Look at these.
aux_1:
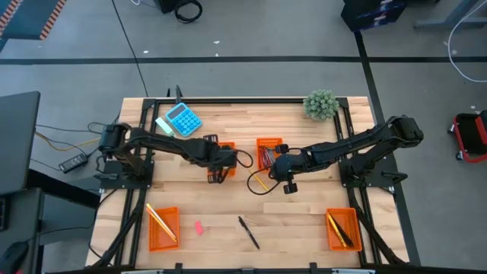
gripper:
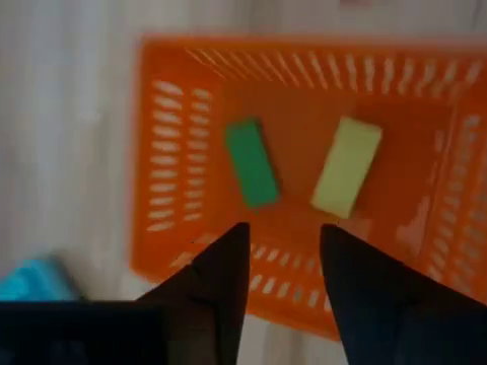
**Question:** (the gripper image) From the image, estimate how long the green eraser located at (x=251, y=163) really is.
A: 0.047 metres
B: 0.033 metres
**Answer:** A

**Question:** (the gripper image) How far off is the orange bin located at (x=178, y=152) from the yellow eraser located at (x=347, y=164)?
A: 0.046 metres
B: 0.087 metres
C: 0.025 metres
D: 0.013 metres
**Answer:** B

